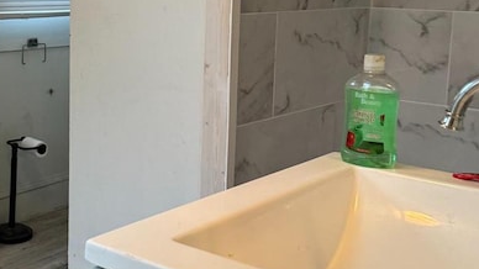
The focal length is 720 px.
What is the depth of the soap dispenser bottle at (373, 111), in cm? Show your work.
Endpoints: (374, 54), (368, 167)
Physical size ≈ 21.5 cm
Apparent size = √((374 − 368)² + (167 − 54)²) = 113 px
Distance from the camera = focal length × physical size / apparent size = 720 × 21.5 / 113 = 137.0 cm
